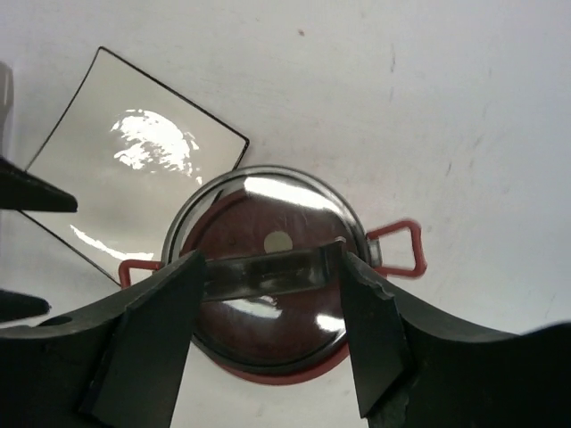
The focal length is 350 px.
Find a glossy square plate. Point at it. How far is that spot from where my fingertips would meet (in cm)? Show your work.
Where the fingertips would meet: at (270, 258), depth ≈ 14.9 cm
Glossy square plate: at (131, 147), depth ≈ 40.9 cm
Forward = object depth - fingertip depth = 40.9 - 14.9 = 26.0 cm
Right of the fingertips ≈ -17.5 cm
Down from the fingertips ≈ -10.1 cm
Straight-line distance = √(forward² + right² + down²) = √(26.0² + (-17.5)² + (-10.1)²) = 32.9 cm
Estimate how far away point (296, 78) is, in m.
0.405
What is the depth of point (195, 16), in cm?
42.2
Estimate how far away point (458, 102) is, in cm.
38.6
